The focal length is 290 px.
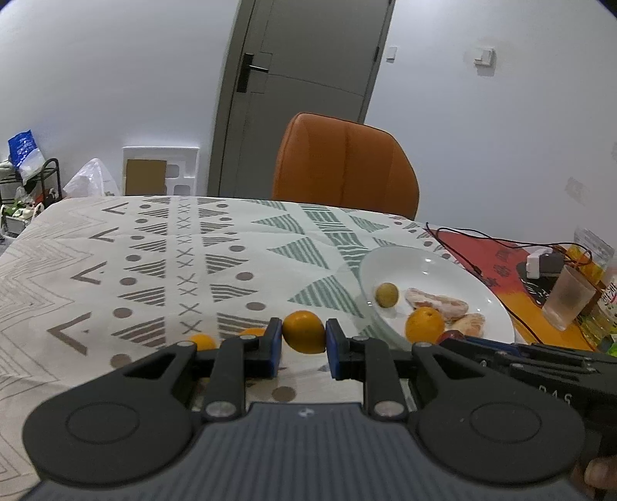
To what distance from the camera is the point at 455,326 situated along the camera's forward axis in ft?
0.941

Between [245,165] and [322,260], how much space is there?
1393mm

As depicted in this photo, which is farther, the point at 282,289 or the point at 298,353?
the point at 282,289

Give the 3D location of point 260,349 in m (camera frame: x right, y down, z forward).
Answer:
(-0.017, 0.034, 0.102)

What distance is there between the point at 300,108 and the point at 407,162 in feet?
3.113

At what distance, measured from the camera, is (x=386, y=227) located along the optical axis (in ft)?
1.688

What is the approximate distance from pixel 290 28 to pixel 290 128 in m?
1.087

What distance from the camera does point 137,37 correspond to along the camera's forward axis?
3.216ft

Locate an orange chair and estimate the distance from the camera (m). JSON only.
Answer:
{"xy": [345, 165], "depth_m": 0.793}

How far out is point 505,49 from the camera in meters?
0.653

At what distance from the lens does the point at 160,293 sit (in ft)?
0.815

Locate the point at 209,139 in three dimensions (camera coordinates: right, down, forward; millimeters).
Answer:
(-538, -661, 1454)

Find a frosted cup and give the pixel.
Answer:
(568, 302)

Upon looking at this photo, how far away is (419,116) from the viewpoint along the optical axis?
1.189 metres

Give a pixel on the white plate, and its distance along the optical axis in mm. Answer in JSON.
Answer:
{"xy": [416, 262], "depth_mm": 365}

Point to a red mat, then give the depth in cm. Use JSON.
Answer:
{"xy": [489, 254], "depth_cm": 56.8}

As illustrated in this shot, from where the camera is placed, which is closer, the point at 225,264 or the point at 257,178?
the point at 225,264

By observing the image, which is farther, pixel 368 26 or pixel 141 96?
pixel 368 26

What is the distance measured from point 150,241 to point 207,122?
1347 millimetres

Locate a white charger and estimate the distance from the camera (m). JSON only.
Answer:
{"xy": [538, 262], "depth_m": 0.493}

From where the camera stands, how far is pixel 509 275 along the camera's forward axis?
1.642 feet

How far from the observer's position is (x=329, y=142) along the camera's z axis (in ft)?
2.401
